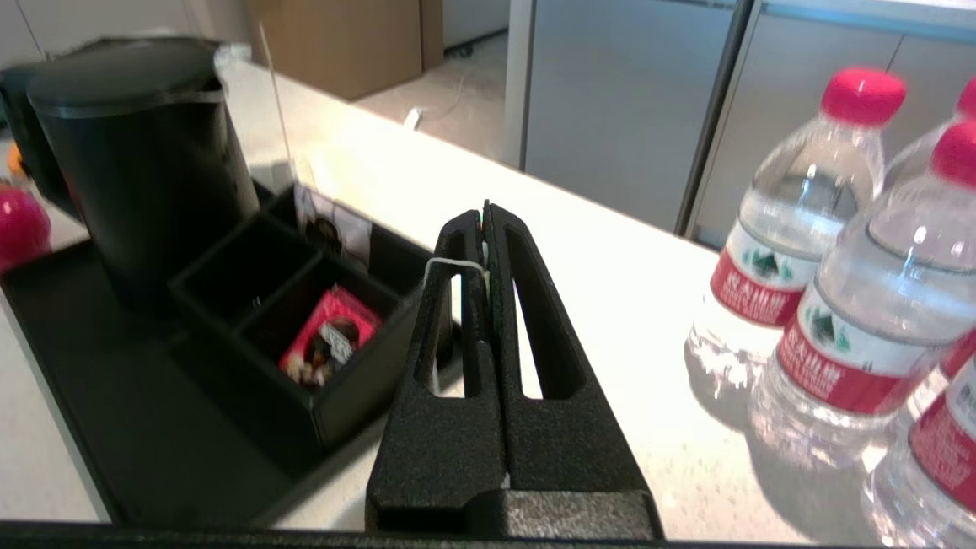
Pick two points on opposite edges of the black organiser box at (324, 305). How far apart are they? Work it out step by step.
Actual size: about 17.4 cm
Opposite edges: (215, 400), (403, 238)
Apparent size = sqrt((403 - 215)^2 + (400 - 238)^2) = 248 px
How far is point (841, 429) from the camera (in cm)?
28.6
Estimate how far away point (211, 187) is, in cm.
39.6
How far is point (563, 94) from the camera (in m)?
1.667
